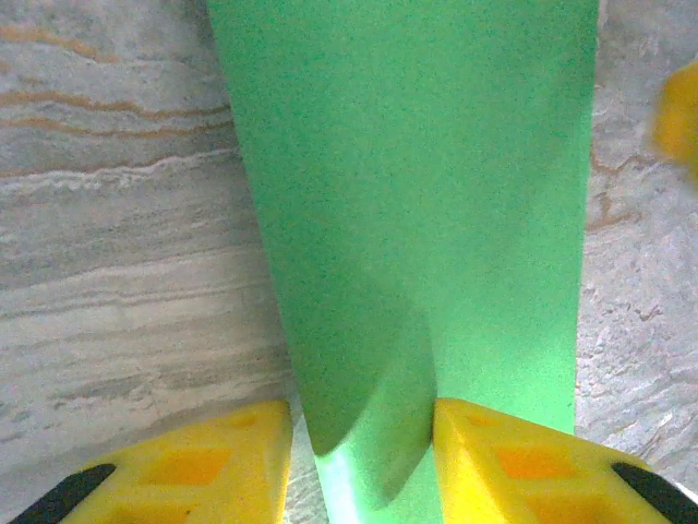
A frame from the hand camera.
Farther one, pixel (411, 299) or pixel (601, 474)? Return JSON.
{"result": "pixel (411, 299)"}
Pick the farther one: pixel (98, 296) or pixel (648, 393). Return JSON.
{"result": "pixel (648, 393)"}
How far does pixel (264, 301) lie from the point of view of this shot, in cm? No need to be exact. Return JSON.
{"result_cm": 8}
i need the depth for pixel (119, 96)
Give it in cm. No need to be exact. Return JSON.
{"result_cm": 6}
How much is the distance from pixel (411, 299) to pixel (264, 301), in cm? No need to be exact. Return JSON.
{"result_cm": 3}
Need depth of pixel (470, 234) from the camera. Give it in cm. No need to be exact. Return JSON.
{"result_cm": 9}
Could you work out the distance between pixel (98, 296) and pixel (470, 234), in cm? No need to be exact. Return JSON.
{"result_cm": 7}
